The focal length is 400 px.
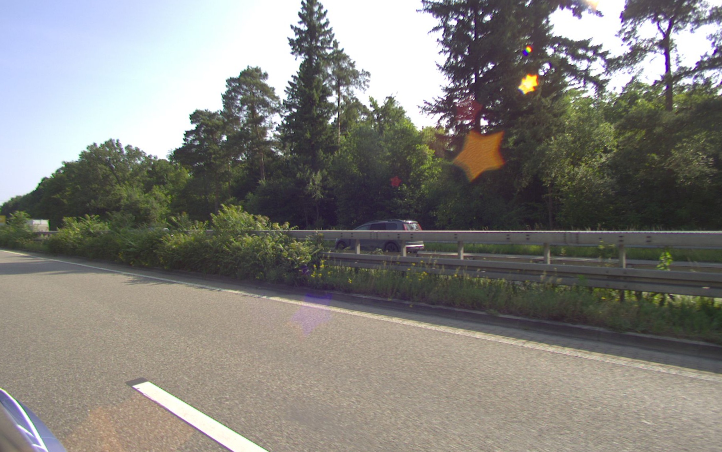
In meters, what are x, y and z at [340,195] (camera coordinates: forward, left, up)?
(41.29, 2.12, 3.09)

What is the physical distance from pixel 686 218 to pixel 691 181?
2187mm

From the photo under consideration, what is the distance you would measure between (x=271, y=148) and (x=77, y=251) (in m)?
36.6

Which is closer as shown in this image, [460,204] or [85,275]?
[85,275]

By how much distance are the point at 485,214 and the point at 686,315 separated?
95.3 ft

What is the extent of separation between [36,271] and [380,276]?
14036 mm

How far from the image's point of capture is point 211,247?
1156cm

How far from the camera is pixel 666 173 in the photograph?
1041 inches

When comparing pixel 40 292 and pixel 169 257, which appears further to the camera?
pixel 169 257

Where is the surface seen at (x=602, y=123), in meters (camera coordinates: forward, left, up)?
(26.77, -15.80, 6.51)

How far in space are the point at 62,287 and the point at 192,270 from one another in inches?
132

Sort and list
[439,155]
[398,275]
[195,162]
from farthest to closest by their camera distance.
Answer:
[195,162] → [439,155] → [398,275]

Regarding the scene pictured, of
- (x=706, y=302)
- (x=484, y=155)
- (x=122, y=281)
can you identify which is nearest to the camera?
(x=706, y=302)

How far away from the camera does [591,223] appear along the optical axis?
1102 inches

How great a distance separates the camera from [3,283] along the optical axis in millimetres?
11159

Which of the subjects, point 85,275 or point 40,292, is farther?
point 85,275

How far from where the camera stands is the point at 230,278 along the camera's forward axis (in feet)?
35.8

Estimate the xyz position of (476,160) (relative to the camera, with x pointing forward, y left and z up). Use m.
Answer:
(35.10, -9.95, 5.53)

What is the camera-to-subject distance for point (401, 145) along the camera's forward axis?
3915 centimetres

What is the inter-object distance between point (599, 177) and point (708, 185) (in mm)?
5487

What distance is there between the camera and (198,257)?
12.0 meters

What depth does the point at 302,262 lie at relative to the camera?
30.5ft

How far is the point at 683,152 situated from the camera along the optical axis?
25.9 meters
